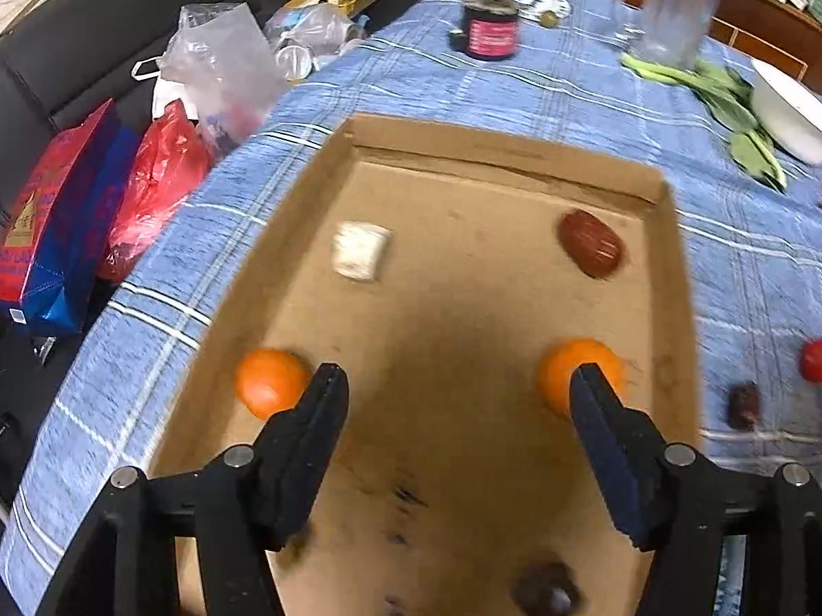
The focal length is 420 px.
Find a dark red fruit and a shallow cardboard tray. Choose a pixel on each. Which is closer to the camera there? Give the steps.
Dark red fruit: pixel (589, 243), depth ≈ 21.6 cm
Shallow cardboard tray: pixel (679, 291), depth ≈ 19.4 cm
Depths: 19.4 < 21.6
Closer: shallow cardboard tray
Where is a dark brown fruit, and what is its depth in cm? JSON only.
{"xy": [544, 590], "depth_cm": 11.7}
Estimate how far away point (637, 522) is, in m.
0.062
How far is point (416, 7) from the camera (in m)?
0.446
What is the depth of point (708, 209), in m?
0.273
